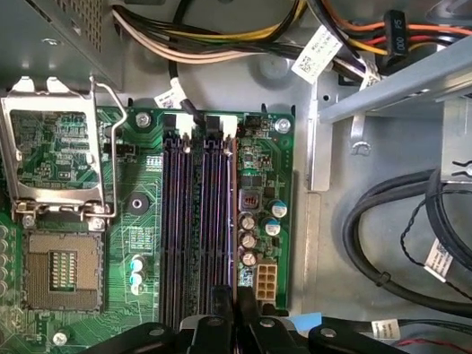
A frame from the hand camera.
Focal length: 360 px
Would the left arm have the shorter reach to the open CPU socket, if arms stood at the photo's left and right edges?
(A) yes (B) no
(A) yes

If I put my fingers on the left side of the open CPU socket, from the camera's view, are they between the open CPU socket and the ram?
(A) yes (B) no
(B) no

